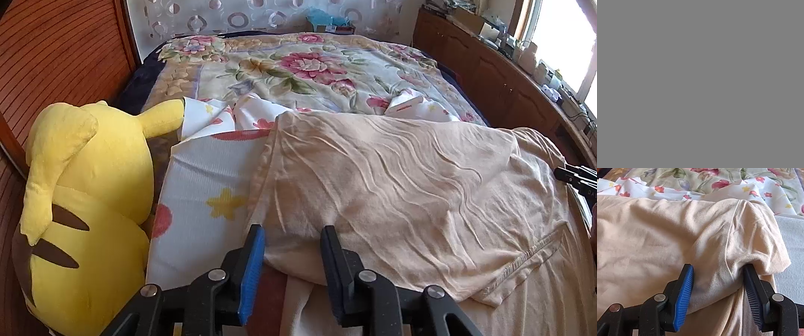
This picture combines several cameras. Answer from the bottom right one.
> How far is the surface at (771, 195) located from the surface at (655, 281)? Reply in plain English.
Looks like 596 mm.
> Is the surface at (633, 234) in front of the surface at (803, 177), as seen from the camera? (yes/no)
yes
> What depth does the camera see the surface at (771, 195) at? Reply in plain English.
Maybe 563 mm.
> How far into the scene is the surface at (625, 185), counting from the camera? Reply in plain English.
Looks like 585 mm.
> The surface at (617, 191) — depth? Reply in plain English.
It's 578 mm away.
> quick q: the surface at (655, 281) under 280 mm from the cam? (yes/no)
yes
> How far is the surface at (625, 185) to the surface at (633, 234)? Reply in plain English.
Just about 542 mm.
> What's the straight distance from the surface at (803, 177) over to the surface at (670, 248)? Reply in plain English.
The distance is about 853 mm.
